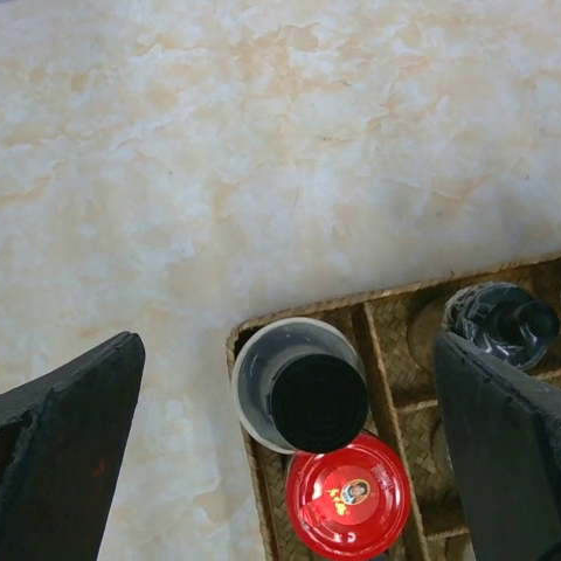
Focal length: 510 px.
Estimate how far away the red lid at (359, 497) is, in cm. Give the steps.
Real size ≈ 6.5 cm
Edge pixels: (291, 520), (408, 482)
Apparent size = √((408 - 291)² + (520 - 482)²) = 123 px
Depth = focal length · real size / apparent size = 510 · 6.5 / 123 = 27.0 cm
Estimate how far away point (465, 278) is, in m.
0.370
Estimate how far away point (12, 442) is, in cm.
7.9
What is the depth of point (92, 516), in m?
0.112
